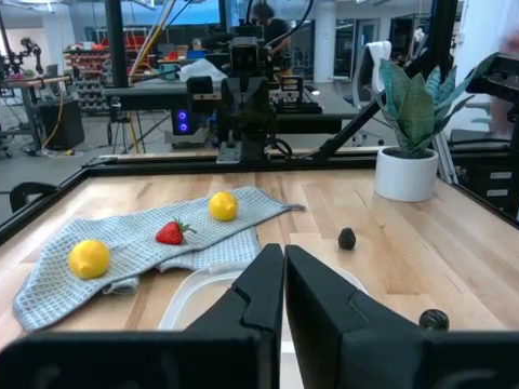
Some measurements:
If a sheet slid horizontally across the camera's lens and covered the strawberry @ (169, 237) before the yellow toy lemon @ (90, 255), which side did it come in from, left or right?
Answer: Right.
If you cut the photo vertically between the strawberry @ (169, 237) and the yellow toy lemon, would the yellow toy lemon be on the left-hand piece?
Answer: Yes.
